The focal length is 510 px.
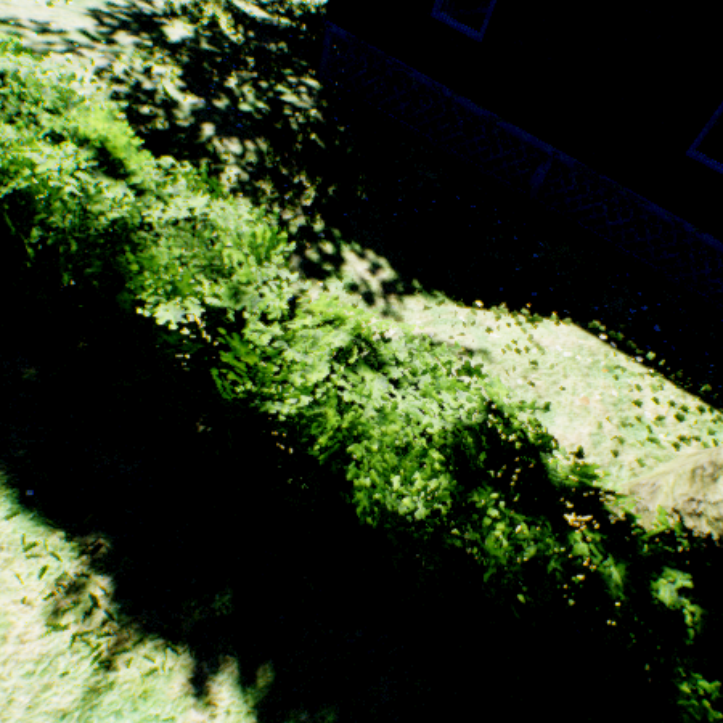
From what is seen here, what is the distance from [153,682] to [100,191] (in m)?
3.24

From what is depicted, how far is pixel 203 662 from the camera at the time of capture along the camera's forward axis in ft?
11.4

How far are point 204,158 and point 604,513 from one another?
283 inches

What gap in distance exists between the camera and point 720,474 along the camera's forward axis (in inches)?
147

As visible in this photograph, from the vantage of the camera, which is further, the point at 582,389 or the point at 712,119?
the point at 712,119

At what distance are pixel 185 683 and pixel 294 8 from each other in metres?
15.4

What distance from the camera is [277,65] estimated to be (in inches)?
433

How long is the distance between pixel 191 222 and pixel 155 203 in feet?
1.35

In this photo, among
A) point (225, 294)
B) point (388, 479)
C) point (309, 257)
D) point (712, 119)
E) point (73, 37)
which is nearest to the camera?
point (388, 479)

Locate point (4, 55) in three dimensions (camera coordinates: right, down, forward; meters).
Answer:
(-2.81, -2.43, 4.59)

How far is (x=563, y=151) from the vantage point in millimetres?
9164

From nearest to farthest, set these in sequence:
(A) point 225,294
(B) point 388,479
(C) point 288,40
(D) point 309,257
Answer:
(B) point 388,479 → (A) point 225,294 → (D) point 309,257 → (C) point 288,40

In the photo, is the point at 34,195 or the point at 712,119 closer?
the point at 34,195

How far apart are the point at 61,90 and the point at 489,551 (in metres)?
4.84

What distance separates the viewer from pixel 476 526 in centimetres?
270

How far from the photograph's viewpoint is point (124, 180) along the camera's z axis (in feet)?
13.6

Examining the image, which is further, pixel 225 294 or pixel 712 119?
pixel 712 119

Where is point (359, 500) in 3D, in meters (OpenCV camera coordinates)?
(0.00, 0.81, 2.95)

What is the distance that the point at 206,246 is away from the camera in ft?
13.2

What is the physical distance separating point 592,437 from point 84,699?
4.71 metres

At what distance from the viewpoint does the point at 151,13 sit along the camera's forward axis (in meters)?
11.0

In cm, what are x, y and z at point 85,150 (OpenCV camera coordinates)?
(-202, -156, 418)

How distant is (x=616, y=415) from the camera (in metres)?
5.51
